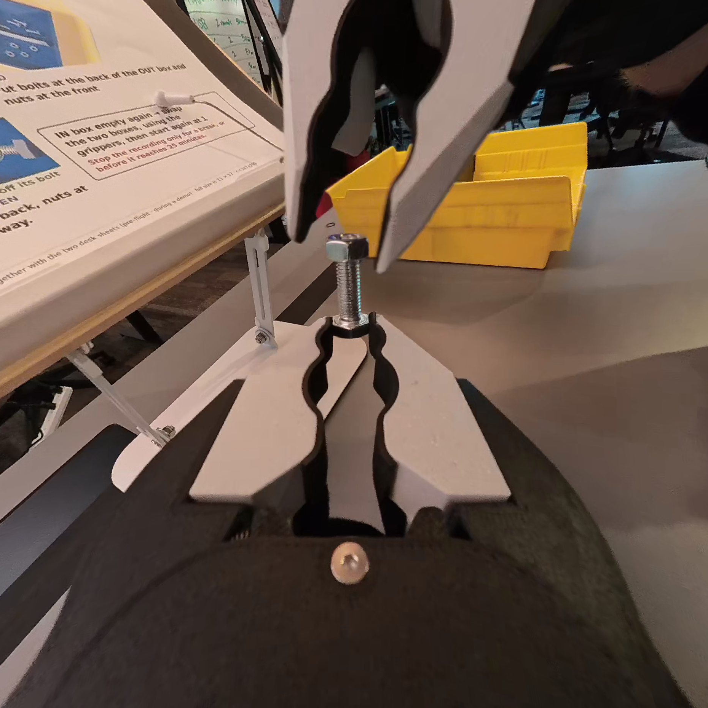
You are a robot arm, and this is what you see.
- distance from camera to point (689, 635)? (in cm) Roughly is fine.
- Point (689, 635) sits about 14 centimeters away.
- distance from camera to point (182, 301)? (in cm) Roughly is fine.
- Point (182, 301) sits about 213 centimeters away.
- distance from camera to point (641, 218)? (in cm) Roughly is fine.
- Point (641, 218) sits about 39 centimeters away.
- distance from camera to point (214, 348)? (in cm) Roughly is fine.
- Point (214, 348) sits about 38 centimeters away.
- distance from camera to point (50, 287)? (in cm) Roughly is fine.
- Point (50, 287) sits about 12 centimeters away.
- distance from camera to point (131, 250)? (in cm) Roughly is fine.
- Point (131, 250) sits about 14 centimeters away.
